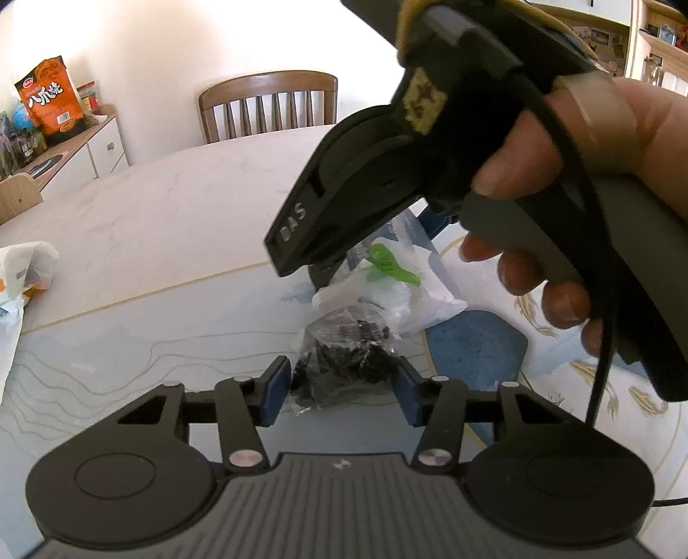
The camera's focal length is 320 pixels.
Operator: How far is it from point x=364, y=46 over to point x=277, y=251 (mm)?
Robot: 1148 mm
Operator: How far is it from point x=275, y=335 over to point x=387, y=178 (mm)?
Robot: 120 mm
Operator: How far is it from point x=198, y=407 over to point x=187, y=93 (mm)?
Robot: 1086 mm
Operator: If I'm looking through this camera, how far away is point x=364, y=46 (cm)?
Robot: 90.8 cm
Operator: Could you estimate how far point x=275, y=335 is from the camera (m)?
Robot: 0.188 m
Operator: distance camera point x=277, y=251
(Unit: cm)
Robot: 12.8 cm
